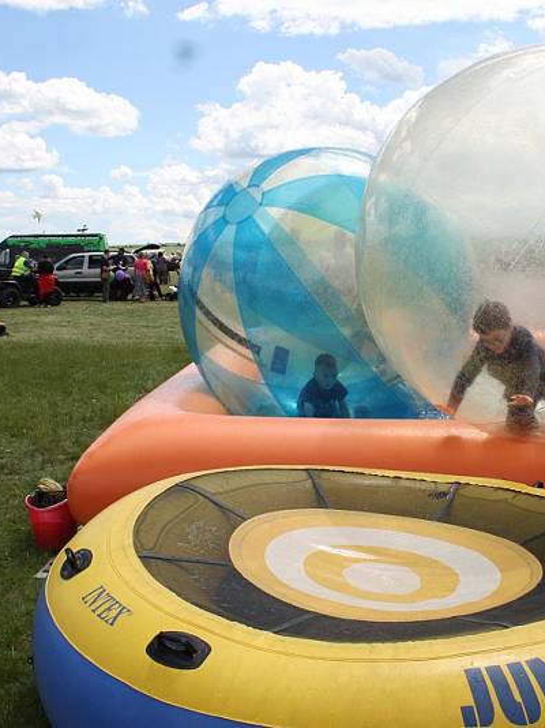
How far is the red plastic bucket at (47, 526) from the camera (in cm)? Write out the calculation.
Edge pixels: (54, 501), (54, 552)
True size ≈ 26.6 cm
Size in the image = 552 - 501 = 51 px
Focal length ≈ 860 px
Distance = focal length · true size / size in the image = 860 · 26.6 / 51 = 448.5 cm
